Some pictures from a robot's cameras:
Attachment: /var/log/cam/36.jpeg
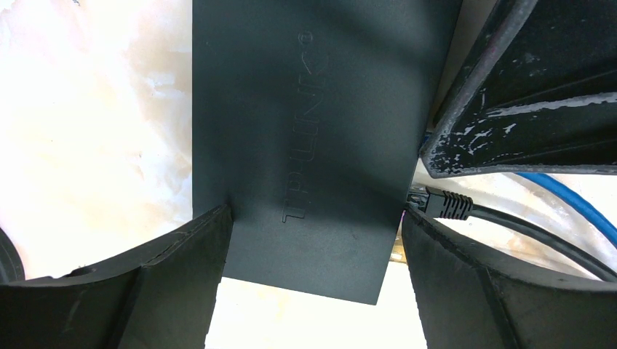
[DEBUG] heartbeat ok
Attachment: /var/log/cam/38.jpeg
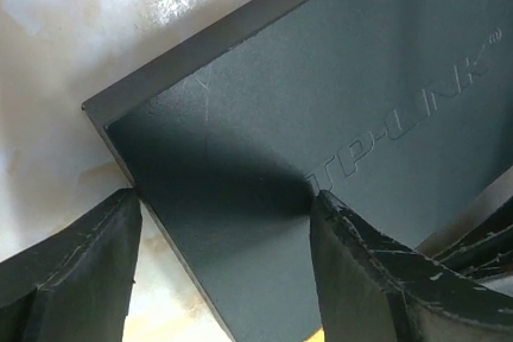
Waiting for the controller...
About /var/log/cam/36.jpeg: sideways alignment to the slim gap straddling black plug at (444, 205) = 6 cm right
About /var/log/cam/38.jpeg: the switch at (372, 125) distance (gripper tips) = 5 cm
